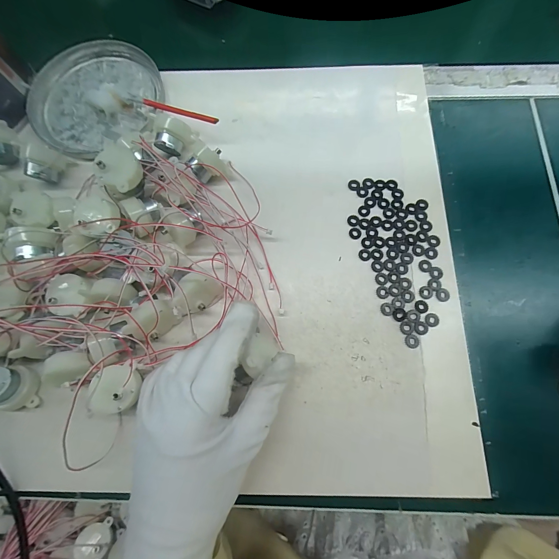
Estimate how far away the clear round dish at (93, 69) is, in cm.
29.0
